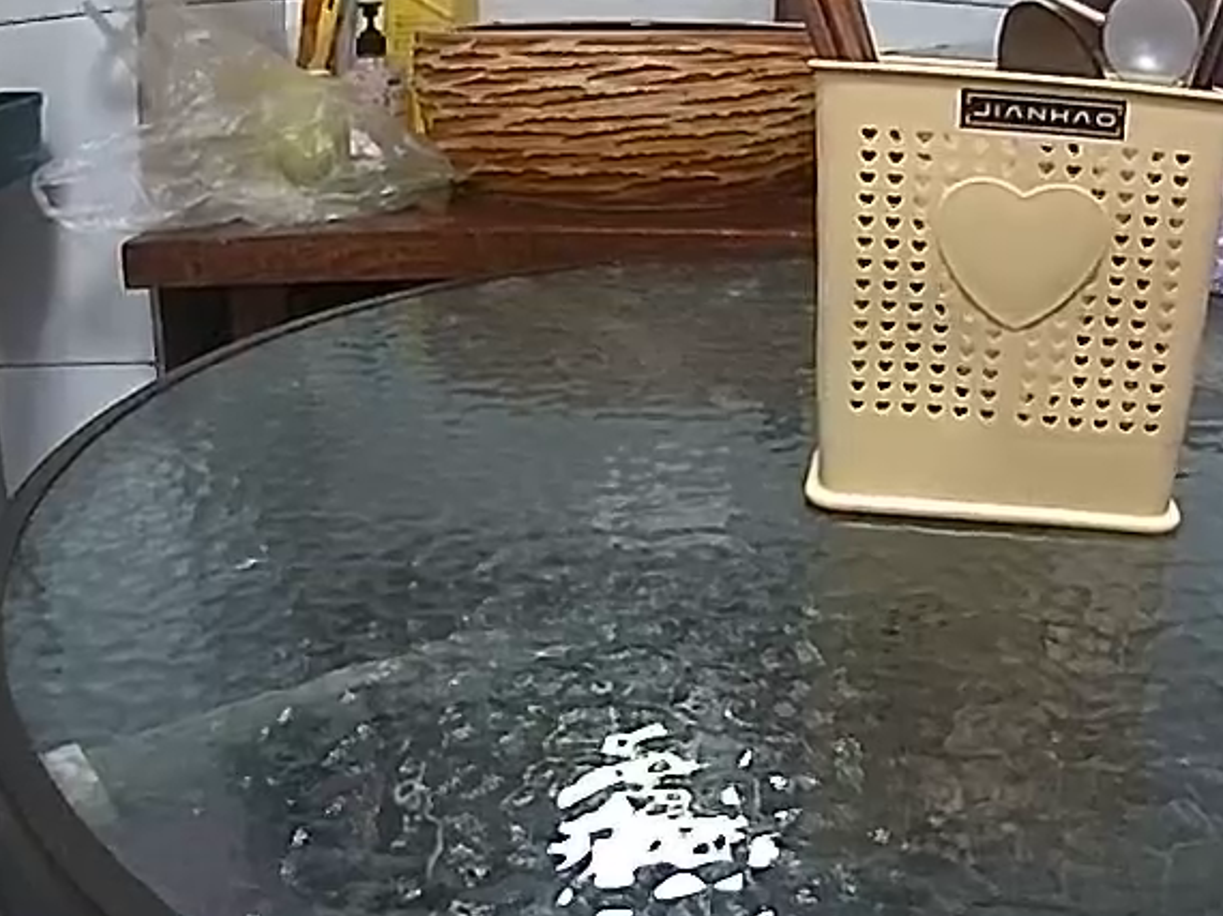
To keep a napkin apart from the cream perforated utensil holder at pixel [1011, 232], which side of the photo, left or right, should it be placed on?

left

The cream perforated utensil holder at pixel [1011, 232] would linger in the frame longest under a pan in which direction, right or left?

right

